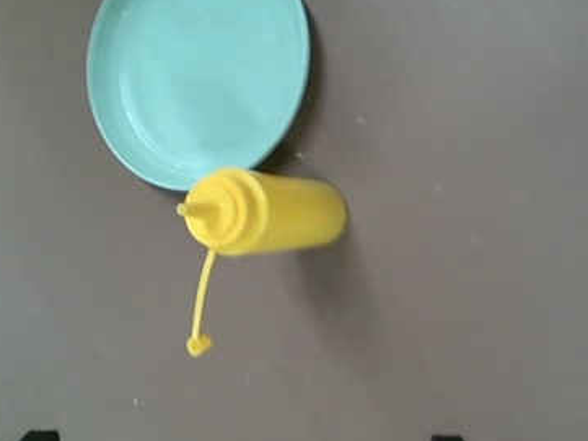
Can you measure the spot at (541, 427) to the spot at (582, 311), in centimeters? 8.0 cm
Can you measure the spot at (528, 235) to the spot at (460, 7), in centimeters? 15.9 cm
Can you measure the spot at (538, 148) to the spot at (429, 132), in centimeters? 7.2 cm
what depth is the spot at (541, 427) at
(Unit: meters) 0.405 m
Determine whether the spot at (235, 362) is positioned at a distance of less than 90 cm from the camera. Yes
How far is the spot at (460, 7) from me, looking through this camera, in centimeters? 42.4 cm
